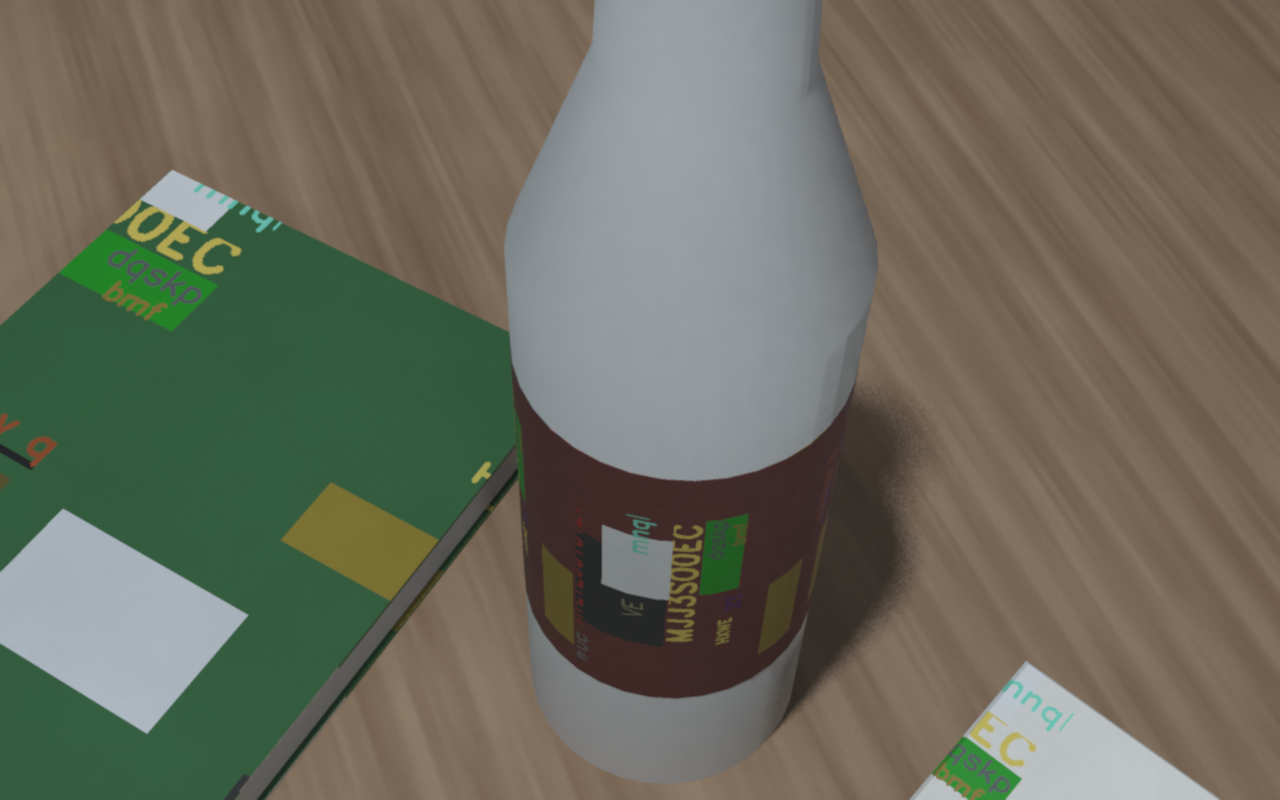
- How far is pixel (188, 449) from me, looking through this camera?
(a) 19.4 centimeters
(b) 38.6 centimeters
- b
- Pixel (717, 333) vs pixel (845, 611), which is nearer the lens?
(a) pixel (717, 333)
(b) pixel (845, 611)
- a
- Tell me the distance from the camera to pixel (171, 667).
(a) 35.1 centimeters
(b) 21.3 centimeters
- a
- How far apart, point to point, are pixel (171, 667) and pixel (872, 366)?
(a) 19.0 centimeters
(b) 10.2 centimeters
- a
- What's the camera's distance to pixel (872, 366)?
(a) 22.5 centimeters
(b) 42.5 centimeters
- b
